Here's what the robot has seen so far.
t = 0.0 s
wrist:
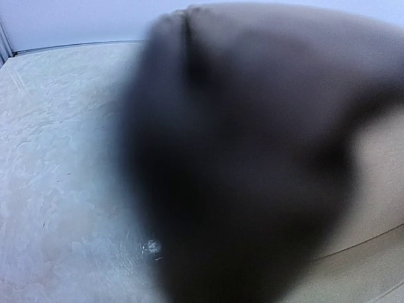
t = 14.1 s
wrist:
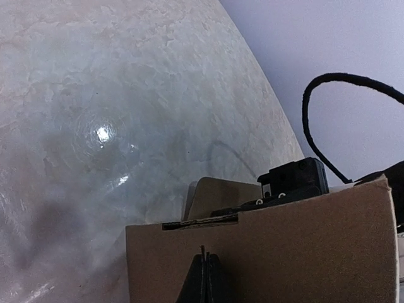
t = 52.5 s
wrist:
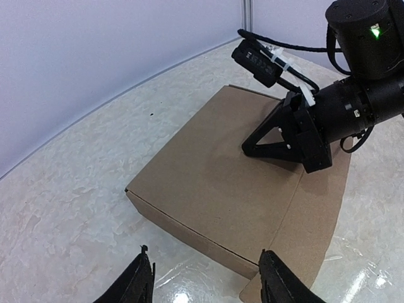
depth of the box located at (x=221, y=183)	0.253 m
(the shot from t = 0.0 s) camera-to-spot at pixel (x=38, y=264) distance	0.183 m
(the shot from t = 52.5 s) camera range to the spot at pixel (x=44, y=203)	0.330 m
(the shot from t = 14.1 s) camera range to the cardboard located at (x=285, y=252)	0.075 m
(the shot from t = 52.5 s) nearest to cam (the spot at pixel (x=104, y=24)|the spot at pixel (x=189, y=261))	the spot at pixel (x=189, y=261)
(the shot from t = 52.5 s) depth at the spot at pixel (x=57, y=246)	0.274 m
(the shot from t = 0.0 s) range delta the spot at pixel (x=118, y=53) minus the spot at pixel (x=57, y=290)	0.215 m
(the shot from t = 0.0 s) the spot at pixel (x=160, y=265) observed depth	0.209 m
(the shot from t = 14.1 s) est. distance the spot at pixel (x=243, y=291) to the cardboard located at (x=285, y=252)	0.028 m
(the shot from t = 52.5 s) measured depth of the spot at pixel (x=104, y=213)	0.310 m
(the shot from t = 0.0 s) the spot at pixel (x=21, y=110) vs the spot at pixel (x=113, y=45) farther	the spot at pixel (x=113, y=45)
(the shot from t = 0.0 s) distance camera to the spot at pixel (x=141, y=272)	0.202 m
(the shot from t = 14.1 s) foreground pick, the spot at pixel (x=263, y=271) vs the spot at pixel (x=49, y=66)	the spot at pixel (x=263, y=271)
